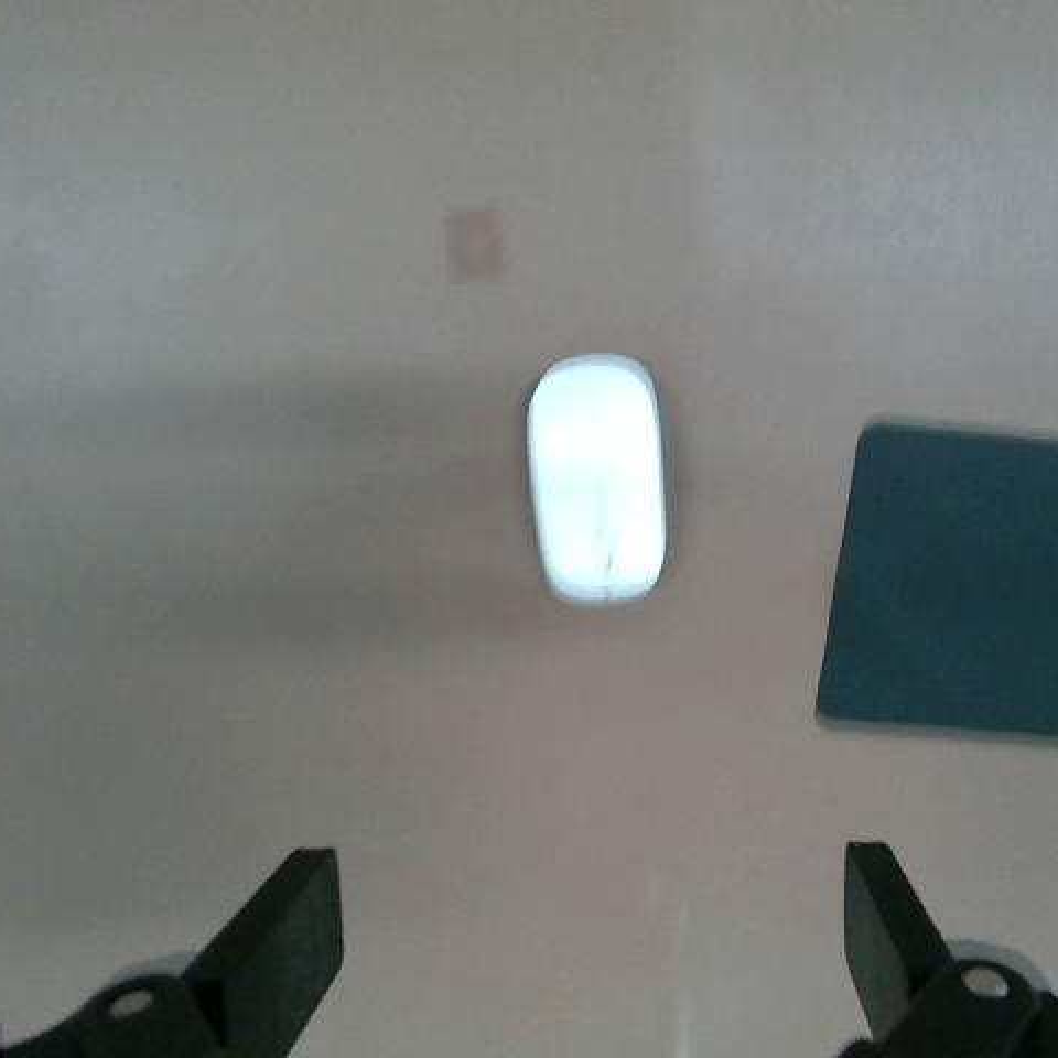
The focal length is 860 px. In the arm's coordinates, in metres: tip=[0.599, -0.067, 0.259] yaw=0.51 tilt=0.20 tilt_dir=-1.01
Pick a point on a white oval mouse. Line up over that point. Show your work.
White oval mouse: pixel (591, 417)
Going straight down, the gripper lands at: (622, 517)
Gap right in the image: about -0.013 m
Gap up in the image: about 0.048 m
Image right, in the arm's axes = (cos(yaw), sin(yaw)) = (cos(0.51), sin(0.51)) = (0.873, 0.488)
Image up, in the arm's axes = (-sin(yaw), cos(yaw)) = (-0.488, 0.873)
Move = gap right * image right + gap up * image up = -0.013 * (0.873, 0.488) + 0.048 * (-0.488, 0.873) = (-0.035, 0.036) m
Target = tip + move = (0.599, -0.067) + (-0.035, 0.036) = (0.564, -0.031) m
Length of the move = sqrt((-0.035)^2 + 0.036^2) = 0.050 m
Lined up already (within 0.02 m)? 0.050 >= 0.02, so no
